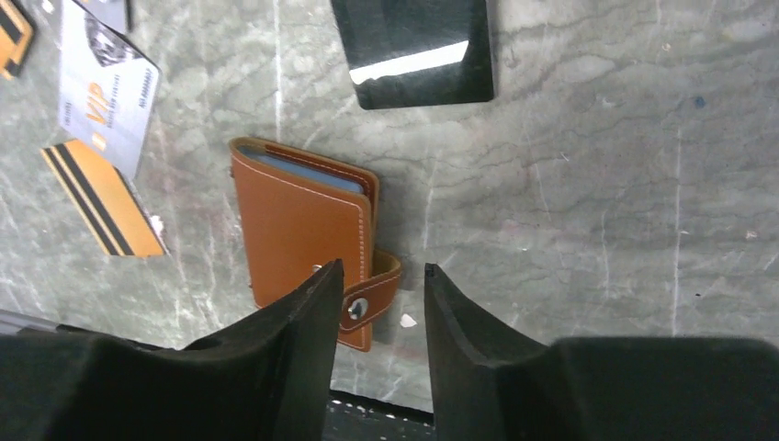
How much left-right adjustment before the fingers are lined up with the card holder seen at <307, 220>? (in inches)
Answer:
The off-center distance of the card holder seen at <307, 220> from the gripper centerline is 1.3in left.
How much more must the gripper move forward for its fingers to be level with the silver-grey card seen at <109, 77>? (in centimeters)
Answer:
Only counting the approach direction, the silver-grey card seen at <109, 77> is forward of the fingertip plane by 10.5cm.
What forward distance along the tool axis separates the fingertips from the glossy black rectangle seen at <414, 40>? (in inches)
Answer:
The approach depth from the fingertips to the glossy black rectangle seen at <414, 40> is about 2.0in.
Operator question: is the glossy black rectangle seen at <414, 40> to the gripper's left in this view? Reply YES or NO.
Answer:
NO
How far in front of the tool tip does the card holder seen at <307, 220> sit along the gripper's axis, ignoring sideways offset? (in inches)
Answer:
The approach-axis offset between the TCP and the card holder seen at <307, 220> is 1.1in.
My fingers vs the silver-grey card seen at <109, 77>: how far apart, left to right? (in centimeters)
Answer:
With respect to the gripper tips, the lateral displacement of the silver-grey card seen at <109, 77> is 14.3cm left.
